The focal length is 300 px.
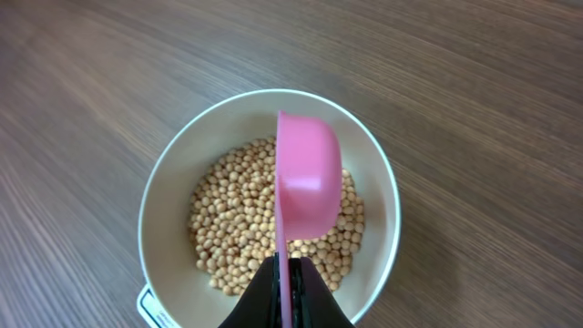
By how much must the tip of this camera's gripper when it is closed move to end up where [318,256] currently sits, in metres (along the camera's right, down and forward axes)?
(0.022, 0.032, 0.118)

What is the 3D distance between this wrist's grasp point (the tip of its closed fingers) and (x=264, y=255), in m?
0.12

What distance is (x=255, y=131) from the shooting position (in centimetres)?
23.9

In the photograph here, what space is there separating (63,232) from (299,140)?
33.6 centimetres

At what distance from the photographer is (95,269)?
309 millimetres

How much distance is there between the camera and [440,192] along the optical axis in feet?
0.85

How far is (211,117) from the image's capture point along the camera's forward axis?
218 millimetres

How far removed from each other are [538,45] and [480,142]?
120 mm

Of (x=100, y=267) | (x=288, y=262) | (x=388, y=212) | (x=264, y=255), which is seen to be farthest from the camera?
(x=100, y=267)

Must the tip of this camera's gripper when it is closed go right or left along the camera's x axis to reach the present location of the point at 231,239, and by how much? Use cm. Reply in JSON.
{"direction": "left", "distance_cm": 4.3}

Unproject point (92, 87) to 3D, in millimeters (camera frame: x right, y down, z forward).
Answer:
(-273, -105, 407)

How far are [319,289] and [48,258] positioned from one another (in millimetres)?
385

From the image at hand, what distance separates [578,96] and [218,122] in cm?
31.4

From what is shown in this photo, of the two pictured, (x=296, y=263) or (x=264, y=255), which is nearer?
(x=296, y=263)

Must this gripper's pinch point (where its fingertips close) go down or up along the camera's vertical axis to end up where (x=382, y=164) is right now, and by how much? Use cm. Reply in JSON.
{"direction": "up", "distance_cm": 3.4}

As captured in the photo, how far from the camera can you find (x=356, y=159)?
0.697ft

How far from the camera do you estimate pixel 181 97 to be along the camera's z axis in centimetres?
36.4

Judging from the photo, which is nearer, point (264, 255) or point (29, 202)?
point (264, 255)

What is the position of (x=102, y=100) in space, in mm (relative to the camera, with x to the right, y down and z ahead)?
(-250, -84, 393)

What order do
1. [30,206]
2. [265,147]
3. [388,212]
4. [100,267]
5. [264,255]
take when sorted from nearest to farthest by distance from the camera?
[388,212] → [264,255] → [265,147] → [100,267] → [30,206]

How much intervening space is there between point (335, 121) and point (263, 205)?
0.278ft

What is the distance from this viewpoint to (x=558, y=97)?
263 millimetres

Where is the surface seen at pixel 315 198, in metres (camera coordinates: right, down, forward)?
(0.013, 0.016, 0.140)

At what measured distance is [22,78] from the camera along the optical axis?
449 mm

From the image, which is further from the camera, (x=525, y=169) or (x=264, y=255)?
(x=525, y=169)

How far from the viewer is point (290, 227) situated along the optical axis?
0.471 feet

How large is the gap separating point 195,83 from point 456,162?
303 mm
